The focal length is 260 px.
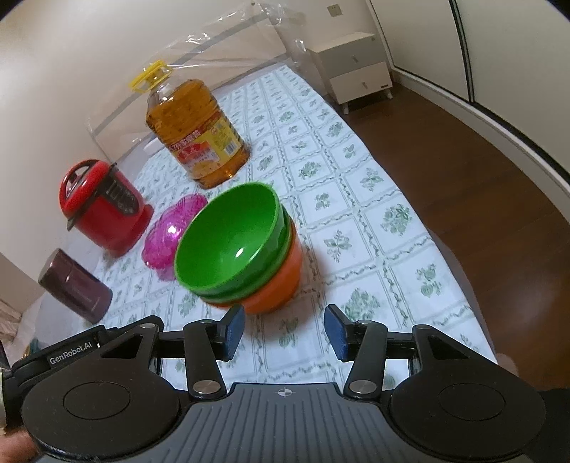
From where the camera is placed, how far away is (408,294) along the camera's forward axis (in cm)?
26.9

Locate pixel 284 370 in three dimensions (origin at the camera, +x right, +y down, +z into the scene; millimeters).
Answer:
(1, 141, 279)

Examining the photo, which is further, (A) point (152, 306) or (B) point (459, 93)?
(B) point (459, 93)

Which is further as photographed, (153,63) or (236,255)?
(153,63)

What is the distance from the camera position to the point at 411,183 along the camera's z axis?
102.6cm

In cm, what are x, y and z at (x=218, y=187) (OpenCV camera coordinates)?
(-15.8, -14.3, 62.9)

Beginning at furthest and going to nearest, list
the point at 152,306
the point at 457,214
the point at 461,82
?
the point at 461,82, the point at 457,214, the point at 152,306

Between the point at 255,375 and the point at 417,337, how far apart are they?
259 millimetres

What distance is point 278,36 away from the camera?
4.391 ft

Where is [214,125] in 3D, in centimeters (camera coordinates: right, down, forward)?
(-15.9, -28.0, 56.1)

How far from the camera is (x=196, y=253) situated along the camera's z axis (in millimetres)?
336

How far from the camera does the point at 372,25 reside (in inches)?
52.94

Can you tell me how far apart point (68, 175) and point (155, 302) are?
47.7cm

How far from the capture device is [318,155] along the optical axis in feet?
1.675

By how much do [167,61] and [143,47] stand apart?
0.767 feet

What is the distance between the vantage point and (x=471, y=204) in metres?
0.824

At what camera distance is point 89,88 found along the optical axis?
133.7 centimetres

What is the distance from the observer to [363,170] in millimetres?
420

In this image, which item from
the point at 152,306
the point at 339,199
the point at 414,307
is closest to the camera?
the point at 414,307

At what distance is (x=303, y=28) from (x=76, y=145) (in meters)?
1.858

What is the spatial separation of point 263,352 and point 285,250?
0.131 meters

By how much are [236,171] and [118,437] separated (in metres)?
0.649
